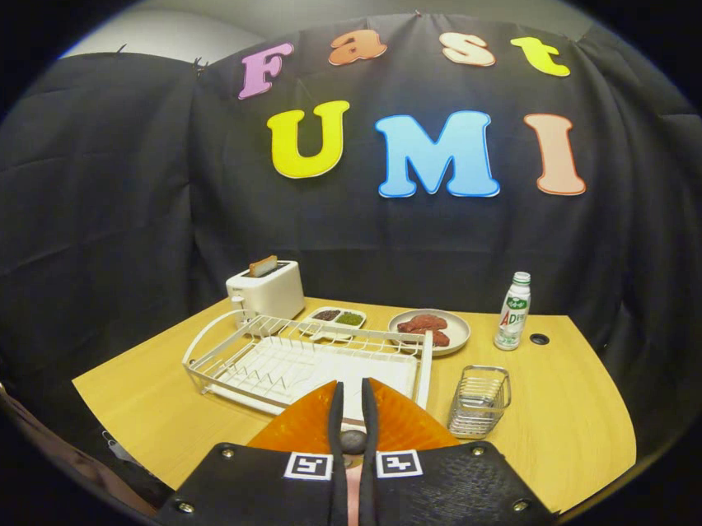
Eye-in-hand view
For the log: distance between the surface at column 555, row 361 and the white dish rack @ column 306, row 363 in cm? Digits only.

52.5

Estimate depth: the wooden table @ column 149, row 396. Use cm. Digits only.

35.1

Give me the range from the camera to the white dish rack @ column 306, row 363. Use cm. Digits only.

49.9

